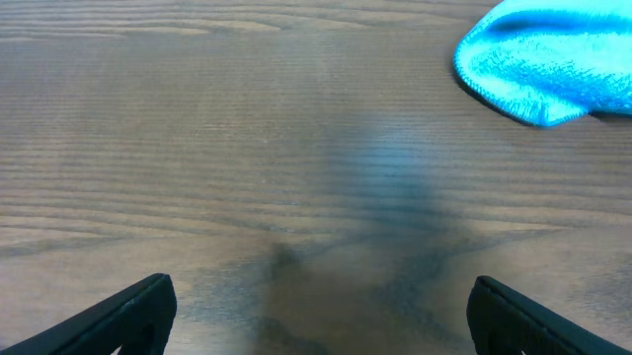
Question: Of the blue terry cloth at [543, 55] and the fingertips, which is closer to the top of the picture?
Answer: The blue terry cloth at [543, 55] is closer to the top edge than the fingertips.

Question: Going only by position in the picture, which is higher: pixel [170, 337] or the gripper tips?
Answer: In the picture, the gripper tips appear higher than pixel [170, 337].

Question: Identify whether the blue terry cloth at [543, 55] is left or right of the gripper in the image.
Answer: Easy: right.

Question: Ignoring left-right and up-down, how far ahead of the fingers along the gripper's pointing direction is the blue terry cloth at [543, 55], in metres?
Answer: About 0.16 m.

